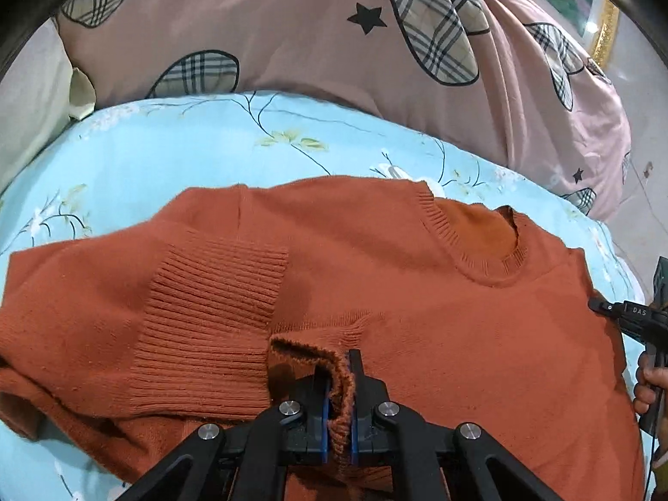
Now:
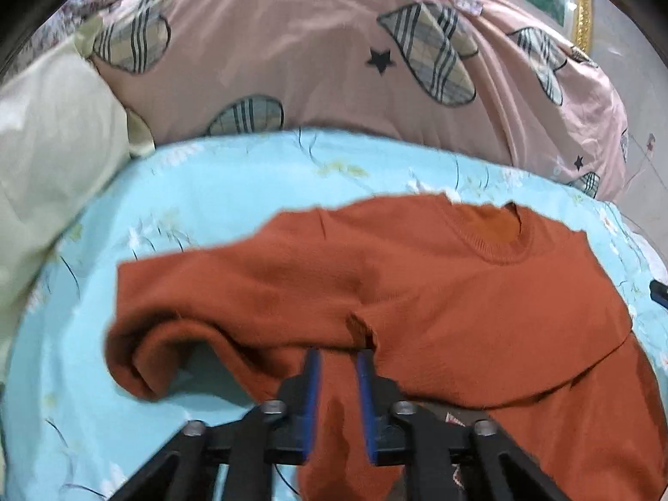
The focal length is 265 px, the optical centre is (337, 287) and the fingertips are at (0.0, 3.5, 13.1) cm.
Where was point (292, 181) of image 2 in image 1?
[225, 151]
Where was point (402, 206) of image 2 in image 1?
[364, 194]
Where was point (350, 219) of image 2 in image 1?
[283, 205]
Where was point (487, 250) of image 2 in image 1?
[473, 265]
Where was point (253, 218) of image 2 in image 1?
[159, 199]
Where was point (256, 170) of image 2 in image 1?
[187, 137]
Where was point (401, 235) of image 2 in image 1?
[359, 234]
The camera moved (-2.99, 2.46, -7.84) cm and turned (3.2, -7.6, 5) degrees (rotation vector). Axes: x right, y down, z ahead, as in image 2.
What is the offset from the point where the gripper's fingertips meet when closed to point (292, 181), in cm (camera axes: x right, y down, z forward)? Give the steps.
Same point in image 1: (225, 151)
Lens distortion: too large to triangulate
Depth: about 29.3 cm
Right of the camera: about -5.4 cm
Down from the camera: about -12.6 cm
Offset = (right, down, depth) - fingertips = (-5.4, -12.6, 29.3) - (0.0, 3.5, 13.1) = (-5.4, -16.1, 16.2) cm
Between the fingers? no
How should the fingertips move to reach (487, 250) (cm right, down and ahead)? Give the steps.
Same point in image 1: (473, 265)
Lens distortion: too large to triangulate
Depth: about 27.6 cm
Right of the camera: about 17.8 cm
Down from the camera: about -4.4 cm
Offset = (right, down, depth) - fingertips = (17.8, -4.4, 27.6) - (0.0, 3.5, 13.1) = (17.8, -7.9, 14.5) cm
Between the fingers? no
